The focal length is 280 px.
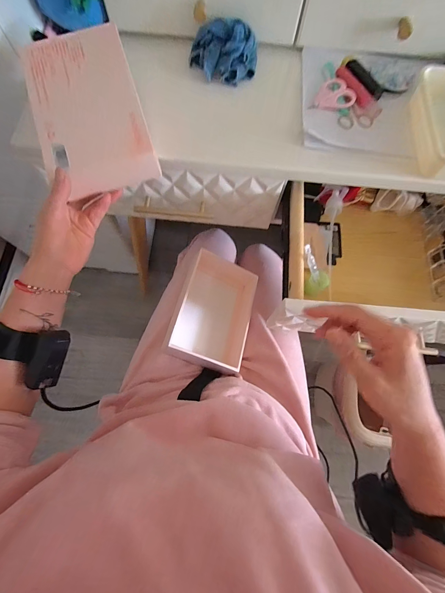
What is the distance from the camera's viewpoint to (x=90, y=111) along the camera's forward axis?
0.35 m

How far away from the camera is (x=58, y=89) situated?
0.35 m

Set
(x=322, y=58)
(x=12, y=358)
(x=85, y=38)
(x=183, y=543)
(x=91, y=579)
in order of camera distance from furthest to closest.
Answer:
(x=322, y=58) > (x=85, y=38) > (x=12, y=358) > (x=183, y=543) > (x=91, y=579)

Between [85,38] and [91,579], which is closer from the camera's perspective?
[91,579]

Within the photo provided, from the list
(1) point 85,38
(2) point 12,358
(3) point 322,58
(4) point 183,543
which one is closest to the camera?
(4) point 183,543

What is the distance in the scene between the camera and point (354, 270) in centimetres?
47.9

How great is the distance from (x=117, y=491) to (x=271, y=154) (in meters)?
0.53

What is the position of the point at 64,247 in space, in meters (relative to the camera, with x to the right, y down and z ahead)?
(-0.194, -0.061, 0.339)

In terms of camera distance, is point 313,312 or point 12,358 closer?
point 313,312

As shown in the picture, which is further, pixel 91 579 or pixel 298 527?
pixel 298 527

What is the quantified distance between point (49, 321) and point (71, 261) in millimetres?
80

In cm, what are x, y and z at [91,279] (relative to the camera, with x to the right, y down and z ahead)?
(-51.0, -6.7, 108.2)

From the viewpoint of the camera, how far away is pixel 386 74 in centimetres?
43.4

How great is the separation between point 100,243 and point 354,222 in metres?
0.89

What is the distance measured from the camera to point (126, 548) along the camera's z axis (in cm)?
19.0

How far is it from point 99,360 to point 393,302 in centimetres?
108.7

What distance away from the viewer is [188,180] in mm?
434

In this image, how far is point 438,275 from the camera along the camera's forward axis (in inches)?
17.84

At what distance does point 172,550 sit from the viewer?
0.19 metres

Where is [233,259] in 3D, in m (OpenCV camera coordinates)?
(0.025, -0.082, 0.617)

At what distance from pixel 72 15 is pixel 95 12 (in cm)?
3.5

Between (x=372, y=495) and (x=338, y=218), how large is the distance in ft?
1.36

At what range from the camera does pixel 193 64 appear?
444 mm
